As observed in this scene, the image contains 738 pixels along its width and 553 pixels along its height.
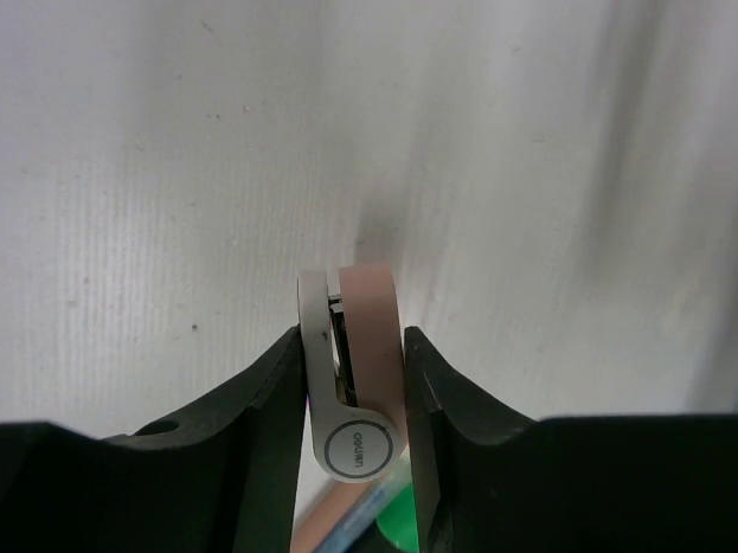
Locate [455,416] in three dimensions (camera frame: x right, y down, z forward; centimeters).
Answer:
(1.4, 2.3, 7.8)

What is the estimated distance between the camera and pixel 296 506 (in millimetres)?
214

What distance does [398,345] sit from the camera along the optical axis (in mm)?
136

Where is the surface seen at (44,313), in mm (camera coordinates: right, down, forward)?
(-126, 14, 180)

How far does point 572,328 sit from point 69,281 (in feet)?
0.677

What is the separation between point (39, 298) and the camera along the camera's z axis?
0.179 meters

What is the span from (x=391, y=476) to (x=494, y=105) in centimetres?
16.4

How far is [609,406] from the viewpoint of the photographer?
21.7 centimetres

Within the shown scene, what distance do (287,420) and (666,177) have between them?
0.583ft

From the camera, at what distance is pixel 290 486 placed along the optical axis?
0.116 meters

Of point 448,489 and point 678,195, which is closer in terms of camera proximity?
point 448,489

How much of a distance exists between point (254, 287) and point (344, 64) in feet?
0.295

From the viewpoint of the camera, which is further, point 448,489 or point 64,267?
point 64,267

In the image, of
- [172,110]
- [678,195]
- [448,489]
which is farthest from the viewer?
[678,195]

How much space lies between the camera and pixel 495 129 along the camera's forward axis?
6.99 inches

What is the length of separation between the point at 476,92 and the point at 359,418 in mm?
123

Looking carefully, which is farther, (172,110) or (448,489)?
(172,110)

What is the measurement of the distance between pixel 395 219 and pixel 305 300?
6.1 cm

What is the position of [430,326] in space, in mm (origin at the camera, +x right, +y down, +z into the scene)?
(26, 21, 197)

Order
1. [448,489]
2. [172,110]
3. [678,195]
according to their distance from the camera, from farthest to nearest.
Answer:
[678,195], [172,110], [448,489]

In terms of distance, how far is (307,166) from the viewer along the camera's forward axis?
0.175 m

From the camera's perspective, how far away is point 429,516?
0.092 m

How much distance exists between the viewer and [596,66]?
0.174m
